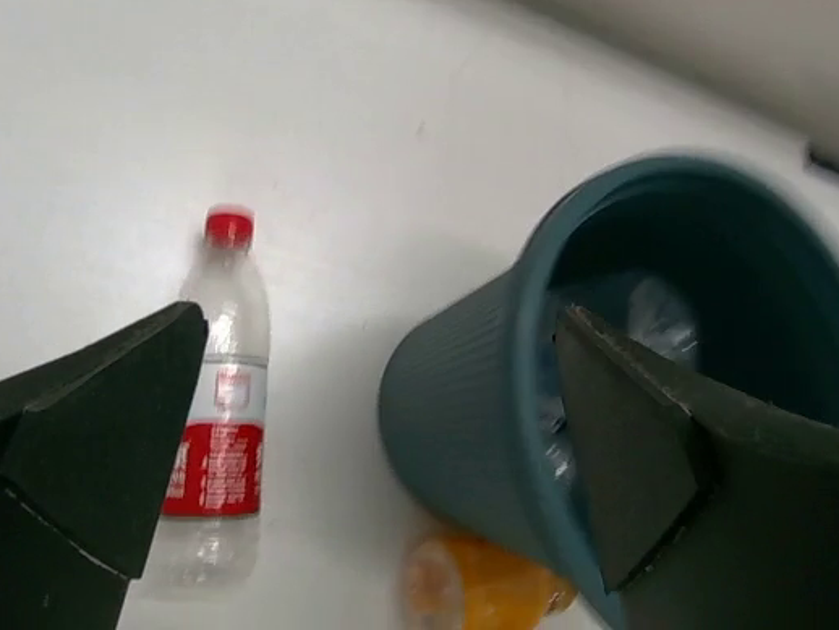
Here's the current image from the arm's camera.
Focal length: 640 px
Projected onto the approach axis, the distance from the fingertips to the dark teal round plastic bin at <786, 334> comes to 10.7 centimetres.
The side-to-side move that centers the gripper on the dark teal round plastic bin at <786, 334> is 22.4 centimetres to the right.
